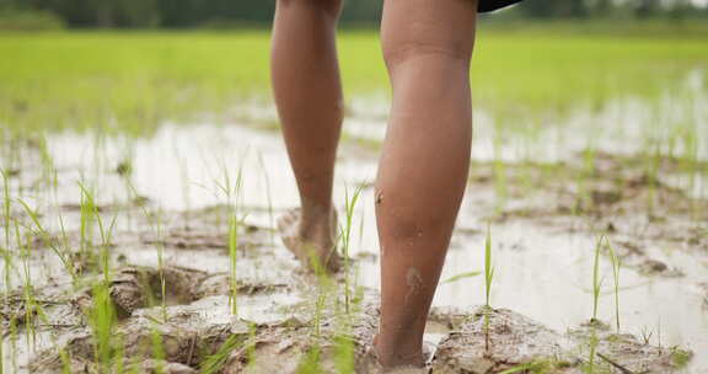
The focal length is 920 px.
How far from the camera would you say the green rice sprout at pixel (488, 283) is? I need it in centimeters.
113.1cm
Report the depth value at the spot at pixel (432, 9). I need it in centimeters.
107.1cm
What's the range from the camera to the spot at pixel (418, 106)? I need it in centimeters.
107.4cm
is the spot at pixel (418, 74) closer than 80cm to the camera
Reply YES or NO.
NO
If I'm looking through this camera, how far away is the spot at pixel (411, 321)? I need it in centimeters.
109.4cm
